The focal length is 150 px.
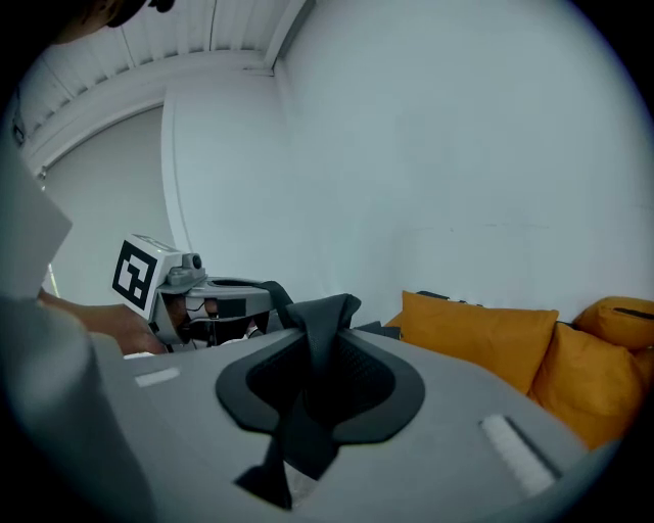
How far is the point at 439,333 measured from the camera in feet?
1.47

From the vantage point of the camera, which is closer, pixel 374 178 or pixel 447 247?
pixel 447 247

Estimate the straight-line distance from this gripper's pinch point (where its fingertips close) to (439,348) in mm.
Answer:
589

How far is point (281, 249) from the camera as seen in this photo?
1271 millimetres

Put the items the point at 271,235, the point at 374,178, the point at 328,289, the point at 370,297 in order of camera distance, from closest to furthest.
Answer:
1. the point at 374,178
2. the point at 370,297
3. the point at 271,235
4. the point at 328,289

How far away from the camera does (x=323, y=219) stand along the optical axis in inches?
45.56

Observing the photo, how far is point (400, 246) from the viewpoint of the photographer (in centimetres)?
73.8

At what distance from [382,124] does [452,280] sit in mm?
774

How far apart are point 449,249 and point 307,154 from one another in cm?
114.5

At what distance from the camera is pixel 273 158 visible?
1131mm

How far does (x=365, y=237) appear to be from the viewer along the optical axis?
913 mm

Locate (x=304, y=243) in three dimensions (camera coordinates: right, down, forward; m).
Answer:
(-0.208, -0.139, 1.363)

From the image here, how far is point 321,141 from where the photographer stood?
0.92 meters

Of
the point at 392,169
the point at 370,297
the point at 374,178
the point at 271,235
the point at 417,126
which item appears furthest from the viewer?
the point at 271,235

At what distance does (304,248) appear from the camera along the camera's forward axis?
136.8 cm

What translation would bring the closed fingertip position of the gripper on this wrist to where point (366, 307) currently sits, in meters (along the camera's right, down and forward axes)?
(0.297, 0.311, 0.992)

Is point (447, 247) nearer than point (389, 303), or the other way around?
point (447, 247)

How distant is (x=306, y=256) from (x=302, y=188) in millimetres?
602

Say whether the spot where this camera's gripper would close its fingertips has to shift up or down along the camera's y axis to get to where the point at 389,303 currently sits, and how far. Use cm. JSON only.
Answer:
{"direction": "down", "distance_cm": 22.8}

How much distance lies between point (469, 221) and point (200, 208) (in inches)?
61.51

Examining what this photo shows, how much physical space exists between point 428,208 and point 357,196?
419mm

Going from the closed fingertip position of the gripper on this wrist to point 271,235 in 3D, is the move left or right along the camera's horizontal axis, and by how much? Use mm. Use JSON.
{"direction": "left", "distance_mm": 452}

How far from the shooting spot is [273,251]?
4.072 feet

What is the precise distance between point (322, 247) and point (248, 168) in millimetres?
896

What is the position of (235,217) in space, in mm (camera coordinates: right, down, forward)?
(-707, -325, 1066)

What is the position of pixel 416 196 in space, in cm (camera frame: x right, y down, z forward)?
(38.3, -26.9, 58.3)

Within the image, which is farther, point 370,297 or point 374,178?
point 370,297
